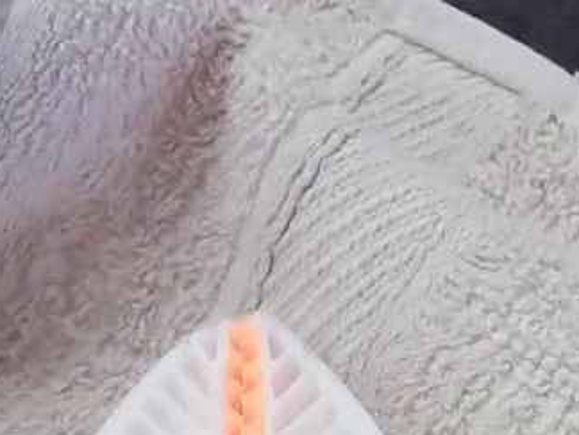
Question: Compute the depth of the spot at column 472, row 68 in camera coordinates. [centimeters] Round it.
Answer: Roughly 17 cm from the viewpoint.

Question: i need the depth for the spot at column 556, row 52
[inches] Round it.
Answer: 7 in.

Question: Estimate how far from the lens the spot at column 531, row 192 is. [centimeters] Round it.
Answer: 15 cm, roughly.

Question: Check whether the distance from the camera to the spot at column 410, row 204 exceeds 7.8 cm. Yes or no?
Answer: yes

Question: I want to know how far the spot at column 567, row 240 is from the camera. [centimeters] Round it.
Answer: Looks like 15 cm.

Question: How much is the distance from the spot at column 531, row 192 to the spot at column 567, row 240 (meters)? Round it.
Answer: They're about 0.01 m apart.

